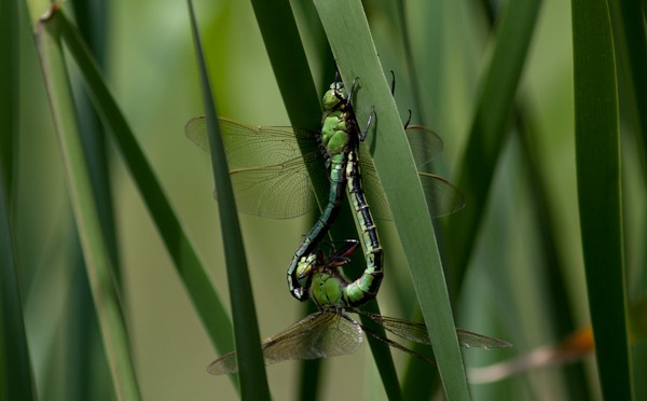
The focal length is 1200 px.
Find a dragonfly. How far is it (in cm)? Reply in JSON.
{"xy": [339, 320], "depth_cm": 39.0}
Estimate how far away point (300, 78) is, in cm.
31.1
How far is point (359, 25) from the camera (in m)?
0.293
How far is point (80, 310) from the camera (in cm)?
41.1
